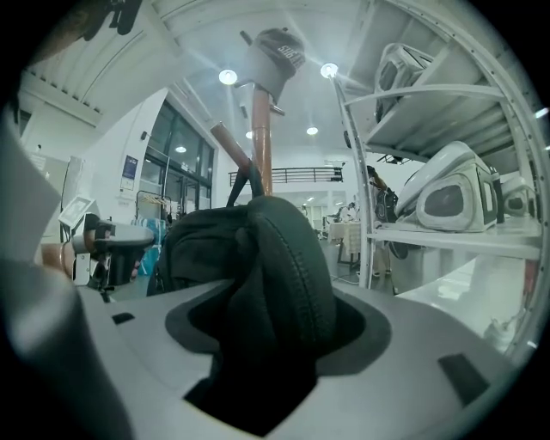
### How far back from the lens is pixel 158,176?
2.67 m

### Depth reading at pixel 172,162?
3.07 m

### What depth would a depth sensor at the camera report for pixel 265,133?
0.19 m

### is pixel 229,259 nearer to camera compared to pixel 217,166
yes

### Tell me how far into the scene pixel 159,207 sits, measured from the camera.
2.77 m

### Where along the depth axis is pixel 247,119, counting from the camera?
4.07 m

